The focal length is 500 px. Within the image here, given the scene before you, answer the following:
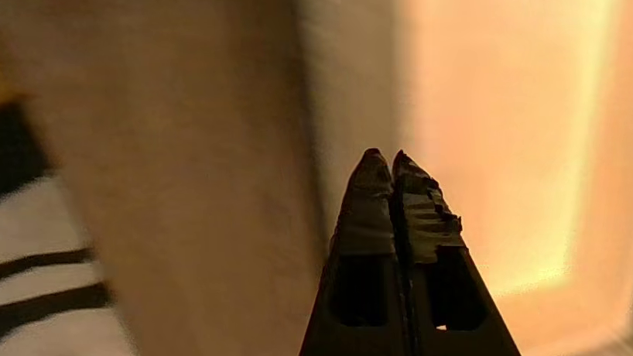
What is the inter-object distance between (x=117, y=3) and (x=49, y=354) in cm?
44.7

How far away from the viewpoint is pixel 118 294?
2.114 feet

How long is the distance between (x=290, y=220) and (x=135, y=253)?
0.200 meters

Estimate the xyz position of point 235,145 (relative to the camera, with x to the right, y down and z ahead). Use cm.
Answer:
(-9.7, -3.9, 61.1)

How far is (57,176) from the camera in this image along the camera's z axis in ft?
1.852

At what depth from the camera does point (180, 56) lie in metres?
0.551

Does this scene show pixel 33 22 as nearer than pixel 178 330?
Yes

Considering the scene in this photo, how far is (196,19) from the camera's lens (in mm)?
540

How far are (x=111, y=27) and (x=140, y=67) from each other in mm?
47

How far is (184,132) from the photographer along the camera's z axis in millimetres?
586

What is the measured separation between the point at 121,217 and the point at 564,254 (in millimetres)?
485

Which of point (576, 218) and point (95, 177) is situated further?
point (95, 177)

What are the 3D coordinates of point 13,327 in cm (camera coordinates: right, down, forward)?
(-37.0, 18.3, 61.9)

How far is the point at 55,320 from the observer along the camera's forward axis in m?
0.631

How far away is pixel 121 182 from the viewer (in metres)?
0.589

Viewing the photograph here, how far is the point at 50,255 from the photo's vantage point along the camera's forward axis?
0.597 m

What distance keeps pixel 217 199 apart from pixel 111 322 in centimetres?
21.8

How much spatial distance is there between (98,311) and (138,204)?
0.159m

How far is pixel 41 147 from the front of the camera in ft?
1.795

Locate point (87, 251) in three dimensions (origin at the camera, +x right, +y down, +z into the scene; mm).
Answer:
(-274, 88, 609)
